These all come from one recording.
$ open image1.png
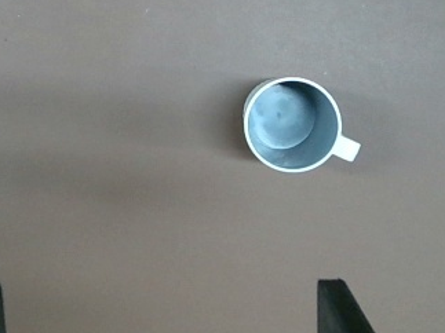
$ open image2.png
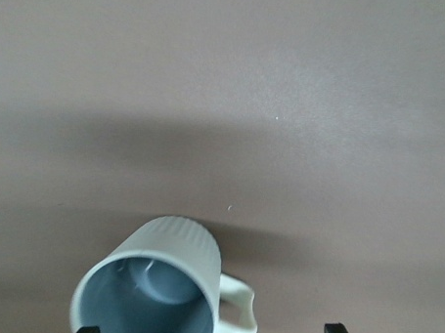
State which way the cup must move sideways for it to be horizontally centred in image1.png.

Left.

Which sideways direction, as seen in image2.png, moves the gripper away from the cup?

Right.

